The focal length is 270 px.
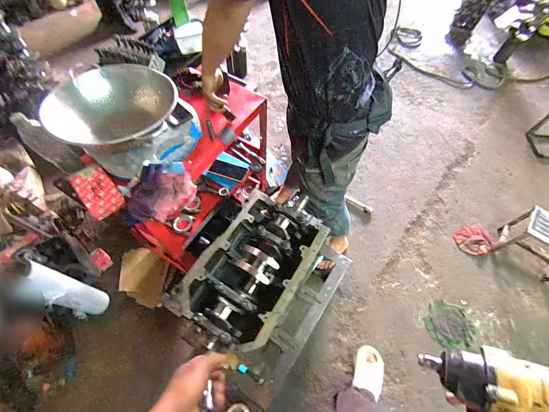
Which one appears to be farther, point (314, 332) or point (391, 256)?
point (391, 256)

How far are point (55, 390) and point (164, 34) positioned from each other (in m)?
1.662

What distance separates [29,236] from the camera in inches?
52.33

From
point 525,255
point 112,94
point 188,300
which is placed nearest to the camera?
point 188,300

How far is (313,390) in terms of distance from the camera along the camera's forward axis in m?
1.167

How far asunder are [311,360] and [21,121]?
4.412 ft

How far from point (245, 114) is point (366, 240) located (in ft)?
3.243

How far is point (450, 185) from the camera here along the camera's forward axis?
68.54 inches

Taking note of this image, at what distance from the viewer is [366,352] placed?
1.171m

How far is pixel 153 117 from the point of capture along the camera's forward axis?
2.876 ft

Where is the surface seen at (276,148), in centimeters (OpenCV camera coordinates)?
(1.2, -39.4, 184.4)

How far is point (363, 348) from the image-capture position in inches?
46.58

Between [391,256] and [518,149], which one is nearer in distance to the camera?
[391,256]

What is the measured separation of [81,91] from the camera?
777 millimetres

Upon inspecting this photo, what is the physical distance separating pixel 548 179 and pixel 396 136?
38.50 inches

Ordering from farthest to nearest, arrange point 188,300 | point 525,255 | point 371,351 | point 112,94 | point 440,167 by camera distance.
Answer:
point 440,167, point 525,255, point 371,351, point 112,94, point 188,300

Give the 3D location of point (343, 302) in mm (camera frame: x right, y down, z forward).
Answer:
(350, 492, 1366)

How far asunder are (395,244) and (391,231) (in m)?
0.083

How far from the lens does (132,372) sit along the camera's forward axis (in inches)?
53.90

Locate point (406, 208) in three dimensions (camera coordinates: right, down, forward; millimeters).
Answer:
(810, 15, 1644)

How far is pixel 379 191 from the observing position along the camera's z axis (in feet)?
5.558

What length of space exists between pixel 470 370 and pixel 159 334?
153.9 centimetres
